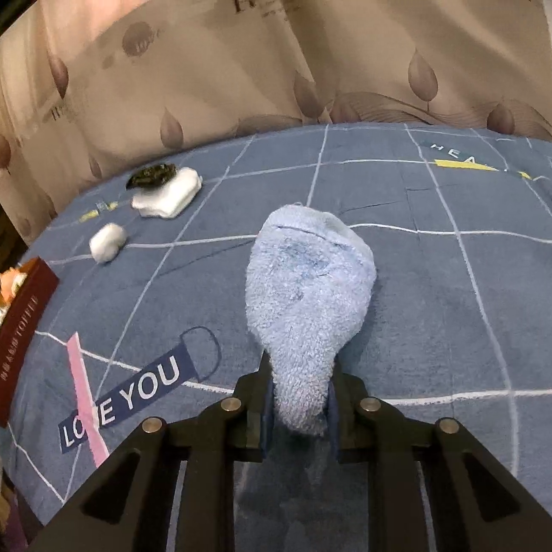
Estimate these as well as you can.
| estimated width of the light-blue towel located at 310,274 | 50 millimetres |
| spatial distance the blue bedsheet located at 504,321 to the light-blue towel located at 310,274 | 117 millimetres |
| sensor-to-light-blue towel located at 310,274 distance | 115 millimetres |
